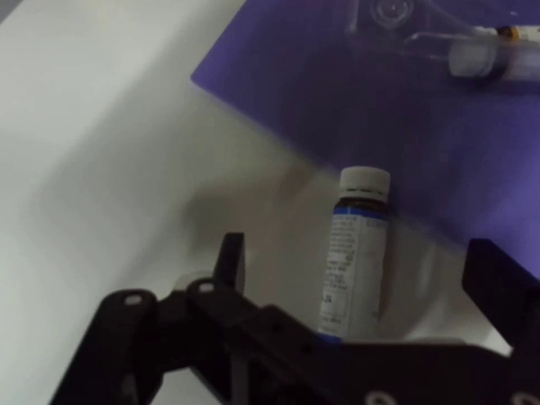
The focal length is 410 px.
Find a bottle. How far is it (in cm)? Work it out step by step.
Position in the image: (352, 265)
Opposite edges: (328, 250), (384, 257)
Apparent size = sqrt((384 - 328)**2 + (257 - 250)**2) = 56 px
True size ~ 2.4 cm
Distance from the camera = focal length * true size / apparent size = 410 * 2.4 / 56 = 17.6 cm
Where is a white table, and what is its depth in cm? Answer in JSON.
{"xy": [30, 169], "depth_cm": 20.1}
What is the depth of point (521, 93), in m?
0.199
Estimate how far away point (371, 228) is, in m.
0.170
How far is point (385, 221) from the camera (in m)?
0.175
